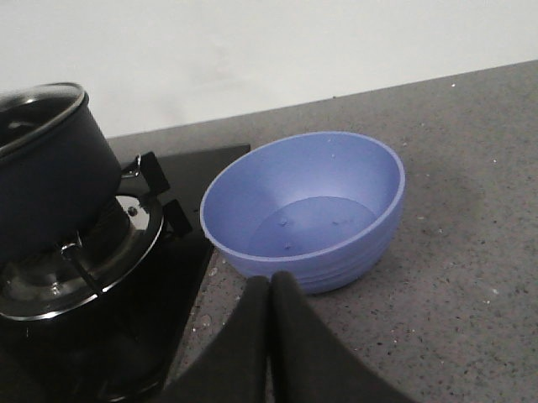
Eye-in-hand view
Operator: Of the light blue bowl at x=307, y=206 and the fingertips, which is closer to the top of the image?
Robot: The light blue bowl at x=307, y=206
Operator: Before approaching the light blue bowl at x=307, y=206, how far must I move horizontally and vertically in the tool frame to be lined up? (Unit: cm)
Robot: Right by 3.4 cm, then down by 6.8 cm
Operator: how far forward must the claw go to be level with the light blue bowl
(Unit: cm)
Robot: Approximately 23.8 cm
